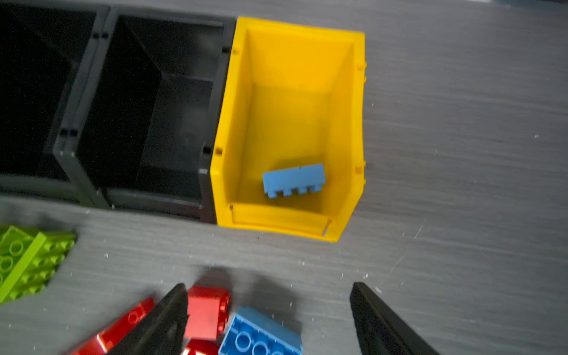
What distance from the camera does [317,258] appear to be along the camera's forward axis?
0.22m

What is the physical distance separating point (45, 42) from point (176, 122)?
0.16 meters

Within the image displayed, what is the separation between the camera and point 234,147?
18.7 cm

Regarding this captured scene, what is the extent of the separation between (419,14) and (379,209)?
279mm

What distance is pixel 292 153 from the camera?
24.1 centimetres

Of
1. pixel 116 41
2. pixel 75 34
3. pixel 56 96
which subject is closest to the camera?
pixel 116 41

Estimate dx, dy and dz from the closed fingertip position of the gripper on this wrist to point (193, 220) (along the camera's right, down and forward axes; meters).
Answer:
(-0.081, -0.013, 0.101)

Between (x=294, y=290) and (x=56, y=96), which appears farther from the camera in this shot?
(x=56, y=96)

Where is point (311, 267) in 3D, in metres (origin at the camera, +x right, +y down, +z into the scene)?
(0.040, 0.091, 0.217)

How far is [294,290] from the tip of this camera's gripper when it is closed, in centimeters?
13.4

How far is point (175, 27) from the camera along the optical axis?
7.55 inches

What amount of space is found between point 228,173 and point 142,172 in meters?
0.13

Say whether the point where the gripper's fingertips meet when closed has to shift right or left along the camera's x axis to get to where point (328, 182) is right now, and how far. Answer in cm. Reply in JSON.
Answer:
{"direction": "right", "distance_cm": 5.7}

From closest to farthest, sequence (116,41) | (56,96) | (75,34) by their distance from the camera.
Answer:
(116,41)
(75,34)
(56,96)

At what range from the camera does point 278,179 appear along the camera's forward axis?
201 mm

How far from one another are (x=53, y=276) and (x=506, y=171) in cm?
53.8

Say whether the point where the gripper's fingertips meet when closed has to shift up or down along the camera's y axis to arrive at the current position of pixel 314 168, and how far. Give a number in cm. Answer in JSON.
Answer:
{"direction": "up", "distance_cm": 6.0}

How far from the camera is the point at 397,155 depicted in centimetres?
24.6

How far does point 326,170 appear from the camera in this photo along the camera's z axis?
22.9 centimetres

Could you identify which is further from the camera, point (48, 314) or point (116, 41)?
point (48, 314)

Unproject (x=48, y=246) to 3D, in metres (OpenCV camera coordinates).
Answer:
(-0.227, 0.064, 0.199)

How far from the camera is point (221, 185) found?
0.16 m

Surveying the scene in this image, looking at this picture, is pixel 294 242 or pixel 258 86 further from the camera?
pixel 258 86

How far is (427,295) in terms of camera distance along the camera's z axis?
0.21 meters

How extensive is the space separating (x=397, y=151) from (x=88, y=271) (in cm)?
38.3

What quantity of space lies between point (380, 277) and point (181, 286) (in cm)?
20.7

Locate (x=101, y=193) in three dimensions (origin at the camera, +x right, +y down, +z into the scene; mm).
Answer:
(-161, 13, 183)
